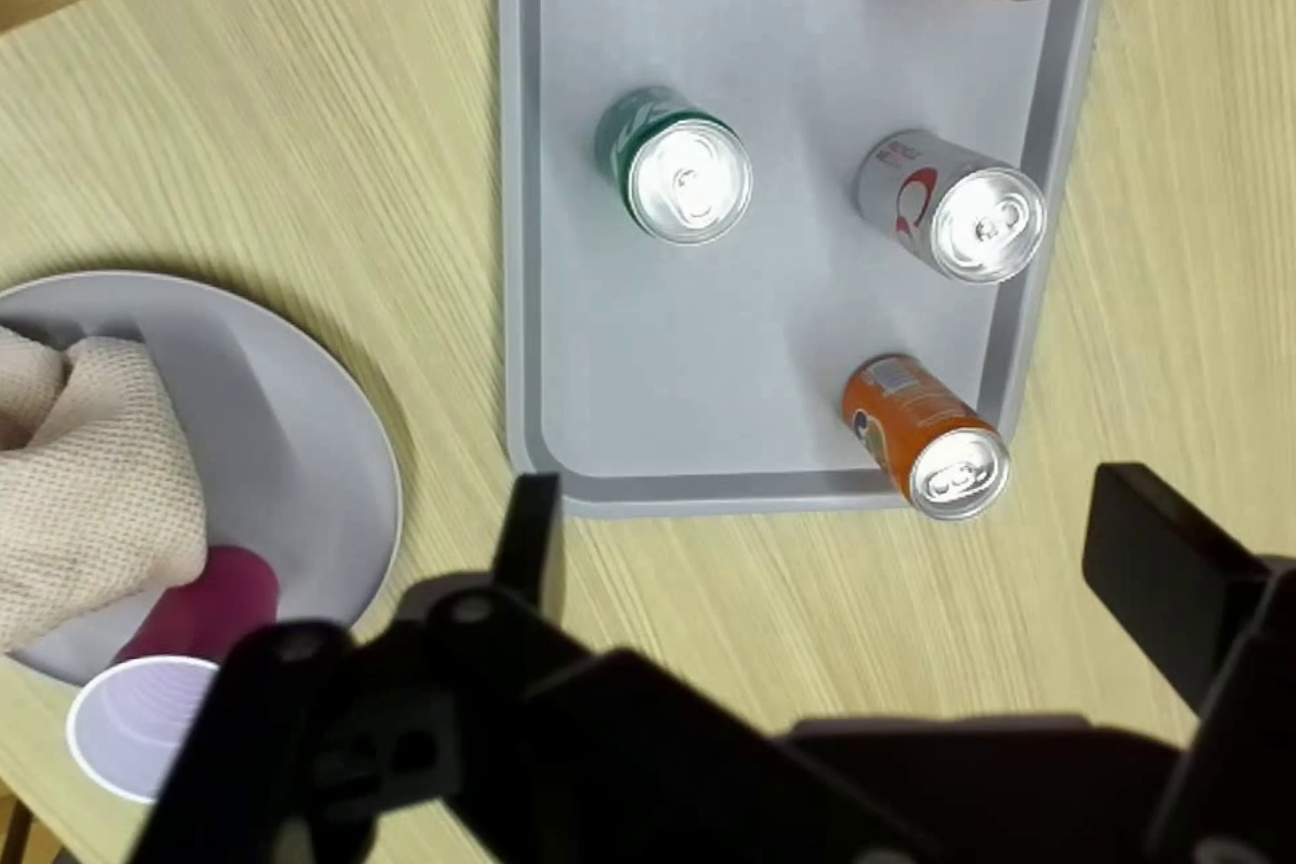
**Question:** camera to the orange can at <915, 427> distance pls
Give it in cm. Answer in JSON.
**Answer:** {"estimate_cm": 50.1}

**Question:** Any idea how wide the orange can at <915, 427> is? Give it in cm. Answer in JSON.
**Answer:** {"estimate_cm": 5.5}

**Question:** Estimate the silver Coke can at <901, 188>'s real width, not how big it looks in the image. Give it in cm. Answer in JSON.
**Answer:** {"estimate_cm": 5.5}

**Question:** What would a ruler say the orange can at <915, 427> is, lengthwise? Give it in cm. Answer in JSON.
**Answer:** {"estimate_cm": 11.0}

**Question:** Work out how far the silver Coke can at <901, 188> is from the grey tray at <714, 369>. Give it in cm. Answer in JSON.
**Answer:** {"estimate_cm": 15.0}

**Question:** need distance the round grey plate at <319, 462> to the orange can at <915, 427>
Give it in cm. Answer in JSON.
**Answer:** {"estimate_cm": 32.7}

